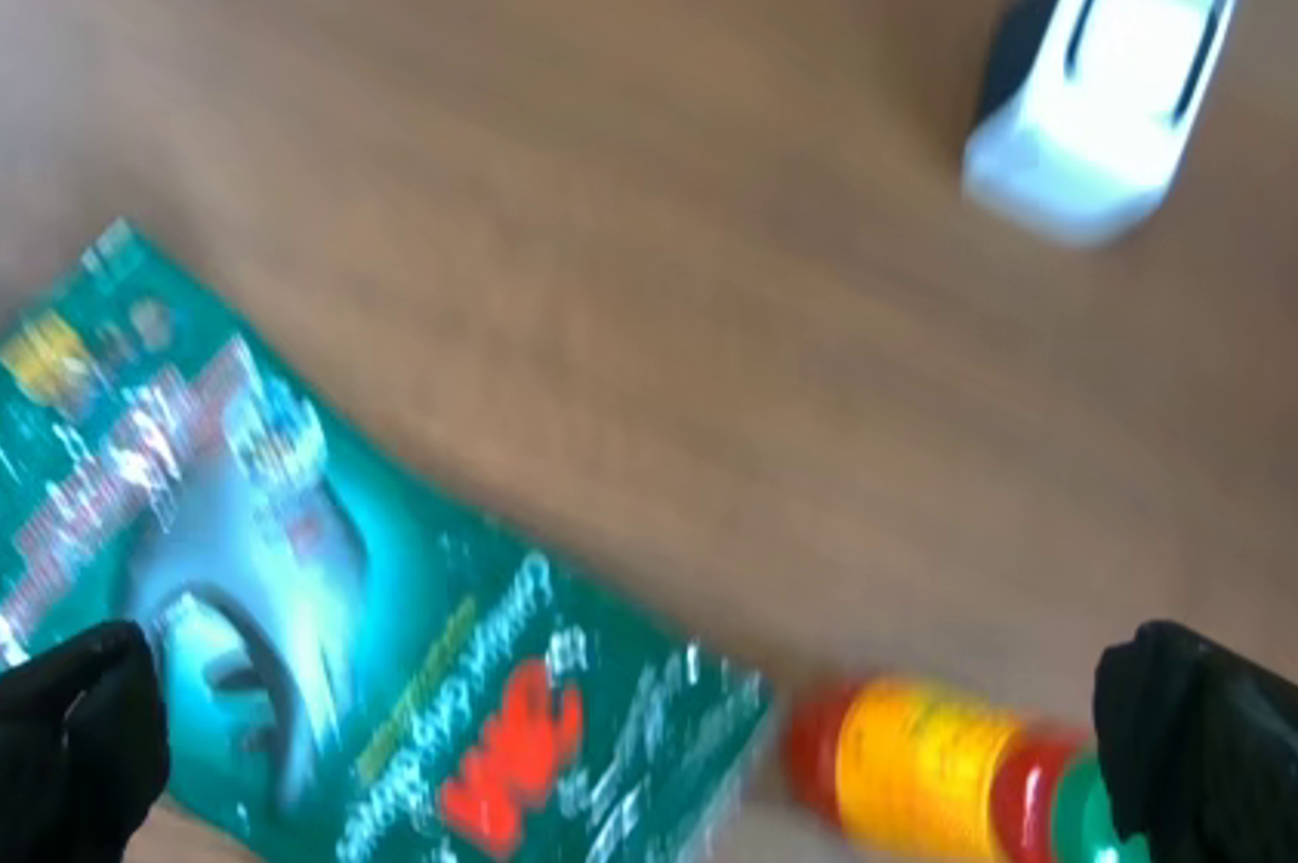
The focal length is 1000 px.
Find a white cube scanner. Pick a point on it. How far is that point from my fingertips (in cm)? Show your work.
Where the fingertips would meet: pixel (638, 676), depth ~ 9.5 cm
White cube scanner: pixel (1114, 23), depth ~ 45.1 cm
Forward = object depth - fingertip depth = 45.1 - 9.5 = 35.6 cm
Right of the fingertips ~ 21.2 cm
Down from the fingertips ~ -17.0 cm
Straight-line distance = sqrt(forward**2 + right**2 + down**2) = sqrt(35.6**2 + 21.2**2 + (-17.0)**2) = 44.8 cm
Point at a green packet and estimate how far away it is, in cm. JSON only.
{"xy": [442, 710], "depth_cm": 33.7}
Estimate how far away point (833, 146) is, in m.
0.47
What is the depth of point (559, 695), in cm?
35.2
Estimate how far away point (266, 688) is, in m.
0.32
